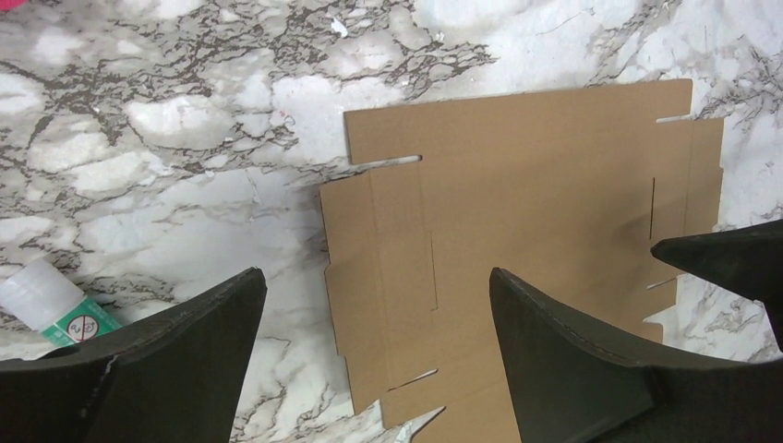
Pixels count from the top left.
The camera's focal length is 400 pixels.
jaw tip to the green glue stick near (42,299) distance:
12 centimeters
